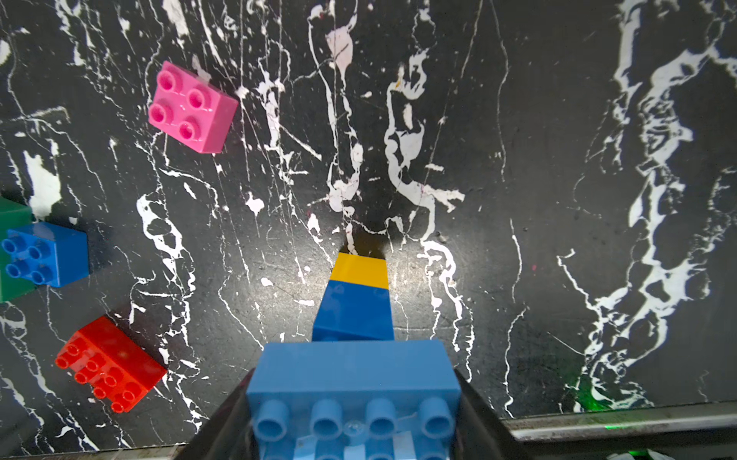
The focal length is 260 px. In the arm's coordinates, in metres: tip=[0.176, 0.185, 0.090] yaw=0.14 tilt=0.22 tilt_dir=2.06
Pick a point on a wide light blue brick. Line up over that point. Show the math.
Wide light blue brick: pixel (352, 371)
Going straight down, the gripper lands at: (359, 380)
Offset right in the picture ≈ -0.001 m
Offset up in the picture ≈ 0.018 m
Picture right, in the arm's axes = (cos(yaw), sin(yaw)) = (cos(0.14), sin(0.14)) = (0.990, 0.140)
Picture up, in the arm's axes = (-sin(yaw), cos(yaw)) = (-0.140, 0.990)
Move = offset right × picture right + offset up × picture up = -0.001 × (0.990, 0.140) + 0.018 × (-0.140, 0.990) = (-0.004, 0.018) m
Goal = tip + move = (0.176, 0.185) + (-0.004, 0.018) = (0.172, 0.203) m
Length of the move = √((-0.004)² + 0.018²) = 0.018 m
Lined up to begin with (within 0.02 m)? 0.018 < 0.02, so yes
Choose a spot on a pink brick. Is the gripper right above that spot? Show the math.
Pink brick: pixel (192, 107)
Going straight down, the gripper lands at: (359, 380)
Offset right in the picture ≈ -0.092 m
Offset up in the picture ≈ 0.098 m
Picture right, in the arm's axes = (cos(yaw), sin(yaw)) = (cos(0.14), sin(0.14)) = (0.990, 0.140)
Picture up, in the arm's axes = (-sin(yaw), cos(yaw)) = (-0.140, 0.990)
Move = offset right × picture right + offset up × picture up = -0.092 × (0.990, 0.140) + 0.098 × (-0.140, 0.990) = (-0.105, 0.084) m
Goal = tip + move = (0.176, 0.185) + (-0.105, 0.084) = (0.071, 0.269) m
Length of the move = √((-0.105)² + 0.084²) = 0.134 m
Lined up (within 0.02 m)? 0.134 ≥ 0.02, so no
